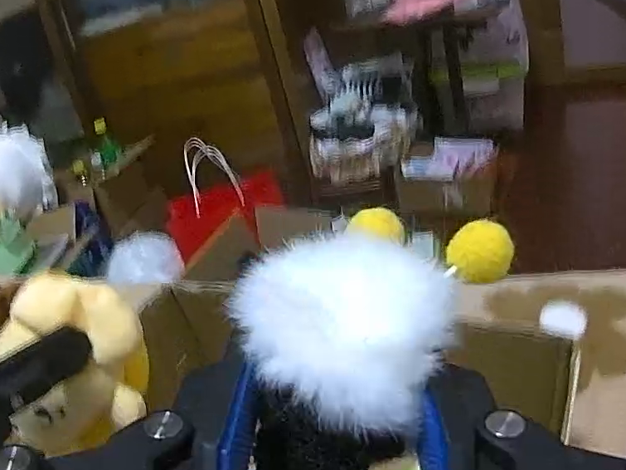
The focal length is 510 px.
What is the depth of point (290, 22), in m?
1.289
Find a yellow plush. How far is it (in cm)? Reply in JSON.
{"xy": [93, 404], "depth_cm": 17.2}
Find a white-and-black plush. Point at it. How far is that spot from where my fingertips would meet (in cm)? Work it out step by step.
Where the fingertips would meet: at (337, 337), depth ≈ 12.9 cm
White-and-black plush: at (346, 321), depth ≈ 9.7 cm
Ahead = object depth − fingertip depth = 9.7 − 12.9 = -3.2 cm
Right of the fingertips ≈ 0.1 cm
Down from the fingertips ≈ -1.2 cm
Straight-line distance = √(ahead² + right² + down²) = √((-3.2)² + 0.1² + (-1.2)²) = 3.4 cm
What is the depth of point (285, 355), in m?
0.097
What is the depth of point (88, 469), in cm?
7.1
